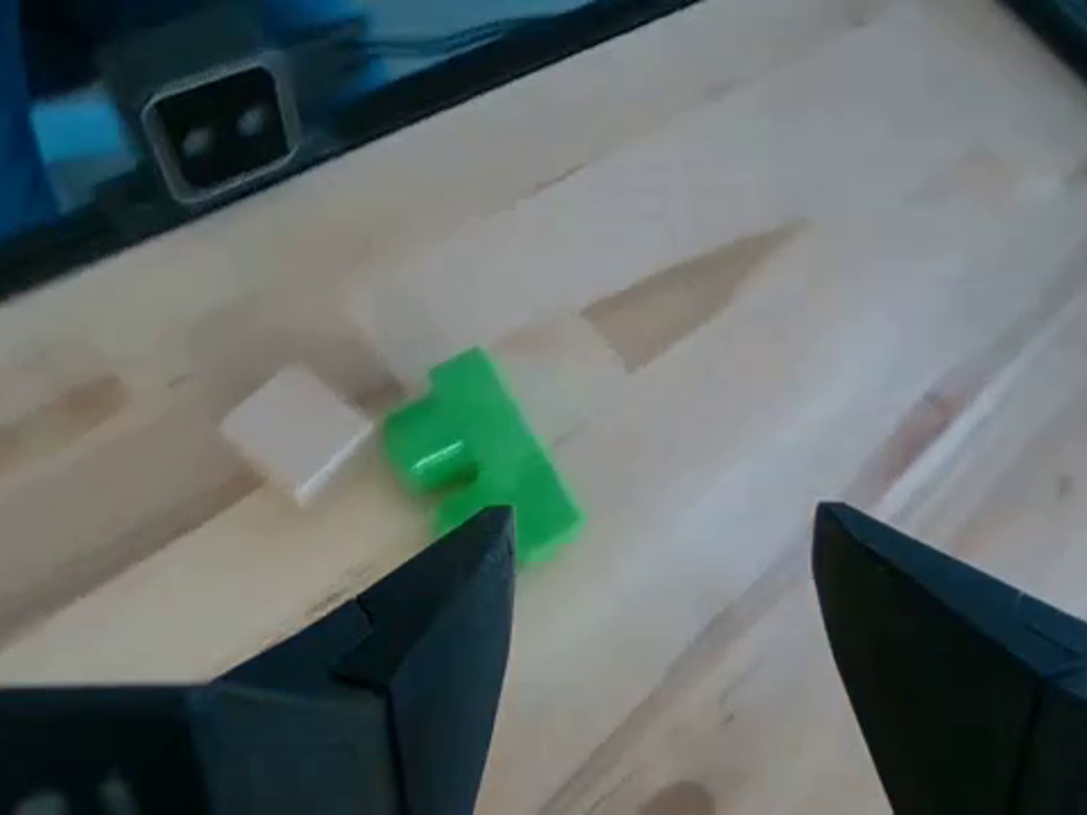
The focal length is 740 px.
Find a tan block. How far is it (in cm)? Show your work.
Pixel: (300, 431)
Endpoints: (257, 390), (341, 470)
Span in pixels = √((341 - 257)² + (470 - 390)²) = 116 px
True span ≈ 3.3 cm
Distance = focal length × true span / span in pixels = 740 × 3.3 / 116 = 21.1 cm
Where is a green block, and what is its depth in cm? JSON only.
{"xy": [481, 460], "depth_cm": 21.6}
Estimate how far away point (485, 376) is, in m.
0.220
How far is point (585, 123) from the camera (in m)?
0.313
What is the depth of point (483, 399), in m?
0.219
